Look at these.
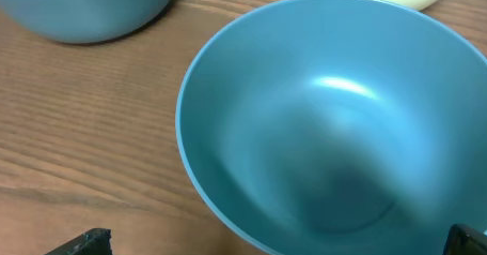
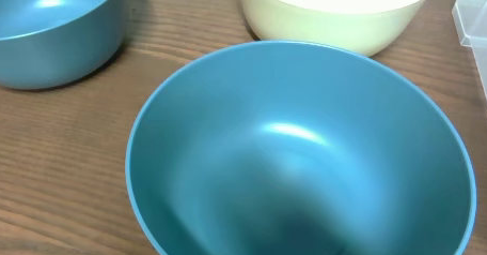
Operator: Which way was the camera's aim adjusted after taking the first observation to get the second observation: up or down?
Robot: Up
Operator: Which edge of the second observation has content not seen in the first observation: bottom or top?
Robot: Top
